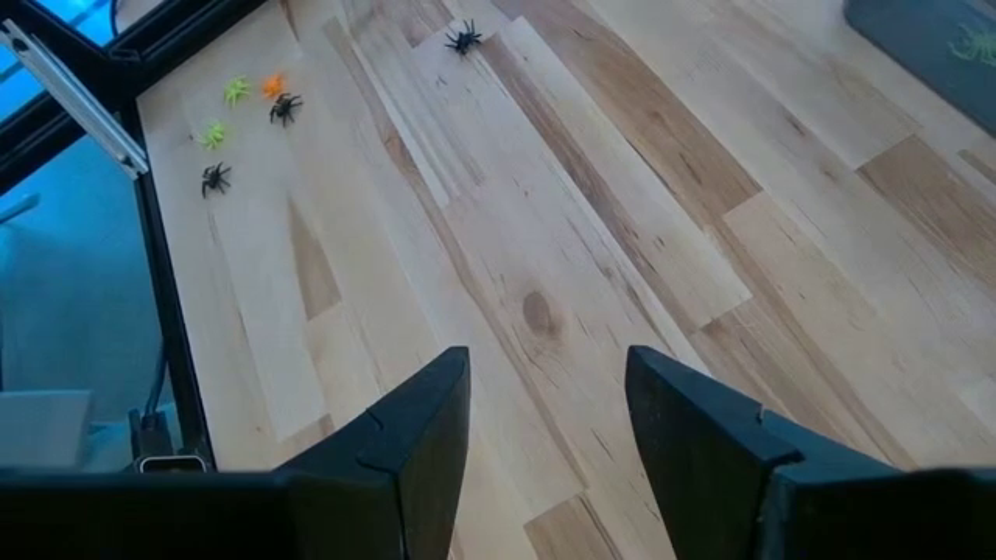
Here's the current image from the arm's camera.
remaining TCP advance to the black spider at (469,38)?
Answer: 0.358 metres
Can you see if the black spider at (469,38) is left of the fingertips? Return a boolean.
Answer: true
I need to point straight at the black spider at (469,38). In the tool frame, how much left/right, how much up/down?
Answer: left by 0.043 metres and up by 0.096 metres
